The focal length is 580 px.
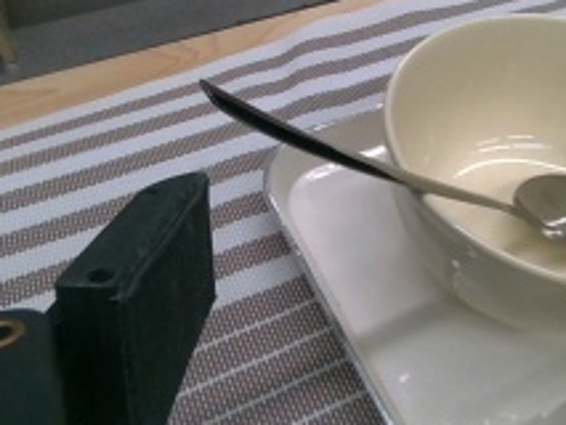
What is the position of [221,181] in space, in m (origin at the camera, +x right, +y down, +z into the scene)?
(-0.026, -0.014, 0.254)

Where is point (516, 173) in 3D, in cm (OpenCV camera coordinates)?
(9.7, -1.6, 23.1)

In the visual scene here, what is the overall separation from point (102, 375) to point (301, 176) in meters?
0.186

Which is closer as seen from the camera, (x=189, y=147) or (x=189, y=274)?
(x=189, y=274)

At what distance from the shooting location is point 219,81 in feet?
0.993

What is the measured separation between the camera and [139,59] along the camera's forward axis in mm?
344

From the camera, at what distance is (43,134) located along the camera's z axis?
0.284 m

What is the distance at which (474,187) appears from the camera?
0.230 m

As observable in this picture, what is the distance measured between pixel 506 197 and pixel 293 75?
0.128m

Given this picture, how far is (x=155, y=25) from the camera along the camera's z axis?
1378 millimetres

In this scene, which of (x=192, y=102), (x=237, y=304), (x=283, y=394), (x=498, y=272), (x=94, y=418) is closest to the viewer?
(x=94, y=418)

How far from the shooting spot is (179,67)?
1.095 feet

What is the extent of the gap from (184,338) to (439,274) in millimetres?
116

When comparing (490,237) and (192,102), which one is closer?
(490,237)

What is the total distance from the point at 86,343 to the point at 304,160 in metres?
0.187

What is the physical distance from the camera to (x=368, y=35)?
12.46 inches

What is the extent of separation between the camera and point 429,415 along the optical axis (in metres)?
0.185

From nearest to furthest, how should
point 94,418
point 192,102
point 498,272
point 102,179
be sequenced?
point 94,418, point 498,272, point 102,179, point 192,102

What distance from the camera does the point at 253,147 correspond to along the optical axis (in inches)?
10.48

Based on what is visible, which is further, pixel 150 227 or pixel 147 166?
pixel 147 166

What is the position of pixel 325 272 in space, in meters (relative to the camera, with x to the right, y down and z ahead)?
(0.017, 0.023, 0.222)

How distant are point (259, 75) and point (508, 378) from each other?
7.49 inches
